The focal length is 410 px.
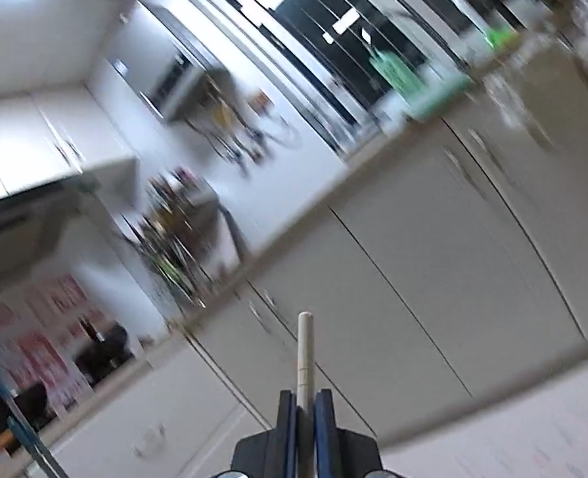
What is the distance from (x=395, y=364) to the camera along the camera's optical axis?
1106 millimetres

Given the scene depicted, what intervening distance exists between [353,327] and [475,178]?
0.538m

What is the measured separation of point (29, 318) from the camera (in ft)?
5.019

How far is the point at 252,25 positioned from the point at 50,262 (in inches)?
58.14

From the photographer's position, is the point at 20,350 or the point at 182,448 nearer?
the point at 182,448

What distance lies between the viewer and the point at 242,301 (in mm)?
1275

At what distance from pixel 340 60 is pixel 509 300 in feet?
3.837

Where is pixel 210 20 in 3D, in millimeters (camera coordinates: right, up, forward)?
(-381, 1021, 1645)

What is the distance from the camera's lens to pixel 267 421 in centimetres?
141.5

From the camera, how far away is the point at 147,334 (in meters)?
1.923

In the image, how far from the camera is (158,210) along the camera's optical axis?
74.54 inches

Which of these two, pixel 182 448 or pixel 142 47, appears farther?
pixel 142 47

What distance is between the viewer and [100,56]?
1955 mm

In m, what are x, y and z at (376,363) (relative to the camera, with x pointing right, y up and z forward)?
(0.244, -0.363, 1.132)

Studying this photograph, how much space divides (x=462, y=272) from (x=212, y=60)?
1338 mm

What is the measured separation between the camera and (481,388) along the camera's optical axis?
100.8 cm

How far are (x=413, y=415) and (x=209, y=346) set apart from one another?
75.0 cm

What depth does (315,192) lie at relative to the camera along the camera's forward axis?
1.663 m

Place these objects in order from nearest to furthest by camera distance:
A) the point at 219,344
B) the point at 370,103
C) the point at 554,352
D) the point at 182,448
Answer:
1. the point at 554,352
2. the point at 182,448
3. the point at 219,344
4. the point at 370,103

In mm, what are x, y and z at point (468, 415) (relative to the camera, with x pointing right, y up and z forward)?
(527, -514, 1052)

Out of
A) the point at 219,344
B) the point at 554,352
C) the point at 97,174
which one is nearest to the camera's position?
the point at 554,352

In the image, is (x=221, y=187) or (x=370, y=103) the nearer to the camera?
(x=370, y=103)

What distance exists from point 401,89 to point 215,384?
4.242 ft
